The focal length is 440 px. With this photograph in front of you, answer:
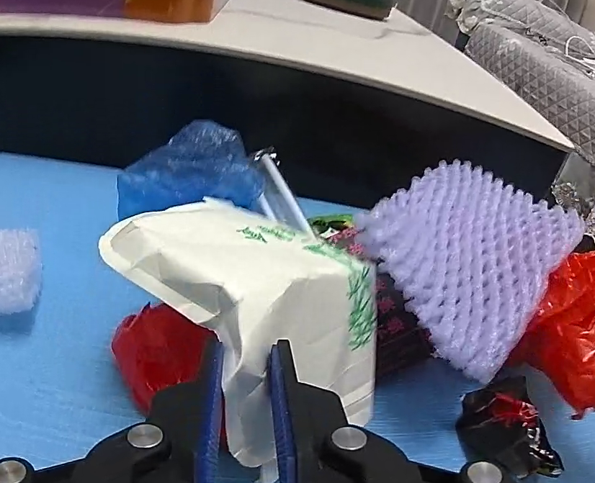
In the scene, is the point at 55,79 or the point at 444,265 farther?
the point at 55,79

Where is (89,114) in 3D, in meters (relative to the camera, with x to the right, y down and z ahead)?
(-0.138, -0.087, 0.266)

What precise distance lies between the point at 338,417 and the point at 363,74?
9.12 inches

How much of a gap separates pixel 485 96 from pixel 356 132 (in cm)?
13.4

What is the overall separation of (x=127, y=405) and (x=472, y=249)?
0.529ft

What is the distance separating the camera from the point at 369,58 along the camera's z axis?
311 mm

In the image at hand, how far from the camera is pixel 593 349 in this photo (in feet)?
0.54

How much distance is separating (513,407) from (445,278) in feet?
0.25

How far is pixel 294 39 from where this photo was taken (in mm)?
303

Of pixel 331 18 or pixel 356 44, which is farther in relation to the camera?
pixel 331 18

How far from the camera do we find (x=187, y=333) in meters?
0.17

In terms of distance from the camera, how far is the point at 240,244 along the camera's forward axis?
0.480ft

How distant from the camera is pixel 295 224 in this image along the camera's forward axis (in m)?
0.25

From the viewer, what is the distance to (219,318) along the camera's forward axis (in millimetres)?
121

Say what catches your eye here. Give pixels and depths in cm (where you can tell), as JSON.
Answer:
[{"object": "purple foam net", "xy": [472, 261]}, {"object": "white paper bag", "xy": [292, 290], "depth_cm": 13.3}]

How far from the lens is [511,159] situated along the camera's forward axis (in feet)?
0.99

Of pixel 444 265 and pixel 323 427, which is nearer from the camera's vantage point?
pixel 323 427

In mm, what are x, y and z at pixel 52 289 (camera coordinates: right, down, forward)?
(-124, 25, 201)
